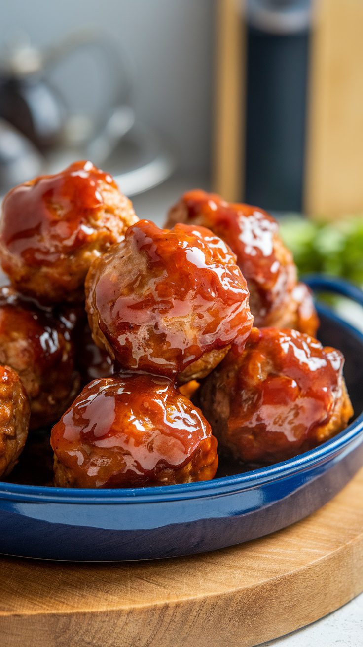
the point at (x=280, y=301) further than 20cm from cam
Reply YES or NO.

YES

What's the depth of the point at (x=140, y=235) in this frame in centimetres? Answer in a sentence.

The camera depth at the point at (x=140, y=235) is 29.7cm.

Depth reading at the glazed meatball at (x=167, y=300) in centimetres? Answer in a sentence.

The image puts the glazed meatball at (x=167, y=300) at a depth of 29.0cm.

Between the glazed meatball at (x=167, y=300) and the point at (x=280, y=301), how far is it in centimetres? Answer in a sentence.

The vector from the point at (x=280, y=301) to the glazed meatball at (x=167, y=300) has a length of 5.6cm.

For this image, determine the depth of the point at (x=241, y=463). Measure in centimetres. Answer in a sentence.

The depth of the point at (x=241, y=463) is 31.4cm.

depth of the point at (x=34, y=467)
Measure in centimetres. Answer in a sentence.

The point at (x=34, y=467) lies at roughly 32.1cm from the camera.

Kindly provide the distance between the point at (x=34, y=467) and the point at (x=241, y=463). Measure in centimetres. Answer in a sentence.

The distance separating the point at (x=34, y=467) and the point at (x=241, y=463) is roughly 5.5cm.

